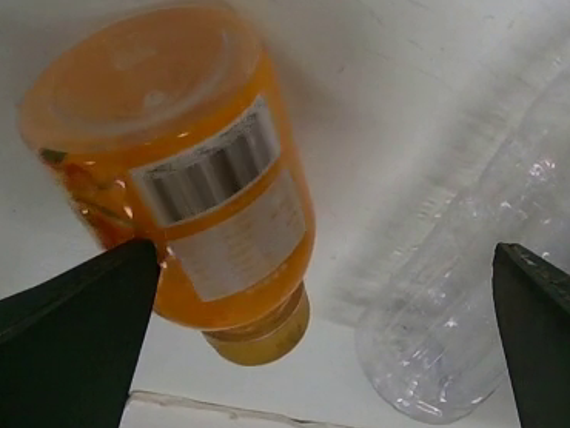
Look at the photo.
* **camera-to-orange bottle located at 177,174 distance (cm):** 13.7
* **measured depth of the surface at 325,405 (cm):** 35.9
* **the surface at 87,199 camera depth (cm):** 14.3
* **depth margin the surface at 147,368 over the surface at 325,34 (cm):** 12.1
